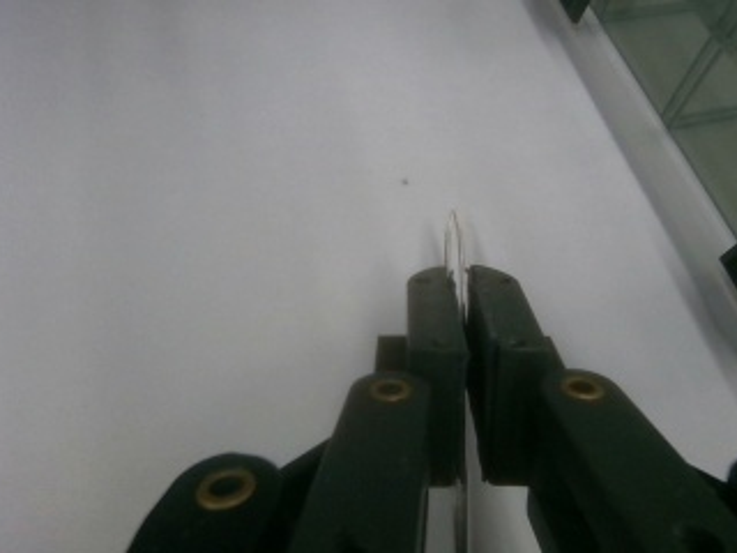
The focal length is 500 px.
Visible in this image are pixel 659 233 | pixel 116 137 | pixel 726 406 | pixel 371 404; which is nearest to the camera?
pixel 371 404

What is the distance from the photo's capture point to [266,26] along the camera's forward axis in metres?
0.17

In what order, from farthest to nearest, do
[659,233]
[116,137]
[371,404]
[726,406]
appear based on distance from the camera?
[116,137], [659,233], [726,406], [371,404]

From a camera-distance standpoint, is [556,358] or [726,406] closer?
[556,358]

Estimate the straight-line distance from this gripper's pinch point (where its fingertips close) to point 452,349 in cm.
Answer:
3.8

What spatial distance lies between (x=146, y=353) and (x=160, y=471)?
0.03 m

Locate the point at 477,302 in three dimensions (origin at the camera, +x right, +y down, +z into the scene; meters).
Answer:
(0.019, 0.005, 0.087)

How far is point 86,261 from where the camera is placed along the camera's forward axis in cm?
13.7

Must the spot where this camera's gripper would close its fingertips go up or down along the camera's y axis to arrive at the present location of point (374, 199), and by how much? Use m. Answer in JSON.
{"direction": "up", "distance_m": 0.028}

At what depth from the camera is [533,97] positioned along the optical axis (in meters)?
0.15

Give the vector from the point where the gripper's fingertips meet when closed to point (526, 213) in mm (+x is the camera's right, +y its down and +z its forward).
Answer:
(24, -24, 24)

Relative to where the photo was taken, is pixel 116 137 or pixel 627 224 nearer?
pixel 627 224

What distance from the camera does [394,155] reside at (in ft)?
0.48

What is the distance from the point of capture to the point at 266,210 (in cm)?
14.0

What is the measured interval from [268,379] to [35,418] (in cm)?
5.2

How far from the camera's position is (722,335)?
0.382 feet

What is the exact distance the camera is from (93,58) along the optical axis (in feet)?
0.55

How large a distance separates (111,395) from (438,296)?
3.22 inches

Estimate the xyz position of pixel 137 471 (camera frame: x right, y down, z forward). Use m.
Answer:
(-0.050, 0.042, 0.114)

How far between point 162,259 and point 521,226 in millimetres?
95

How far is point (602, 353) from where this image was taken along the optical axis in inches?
4.60

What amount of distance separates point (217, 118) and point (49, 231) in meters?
0.06

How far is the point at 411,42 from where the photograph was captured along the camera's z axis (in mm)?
165

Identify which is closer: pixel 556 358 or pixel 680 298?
pixel 556 358

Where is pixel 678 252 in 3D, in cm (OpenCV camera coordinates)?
(8.3, -0.6, 12.7)

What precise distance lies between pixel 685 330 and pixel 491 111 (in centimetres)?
8.3

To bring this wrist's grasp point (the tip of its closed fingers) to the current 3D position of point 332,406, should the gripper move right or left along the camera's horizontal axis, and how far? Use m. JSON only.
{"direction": "left", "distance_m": 0.027}
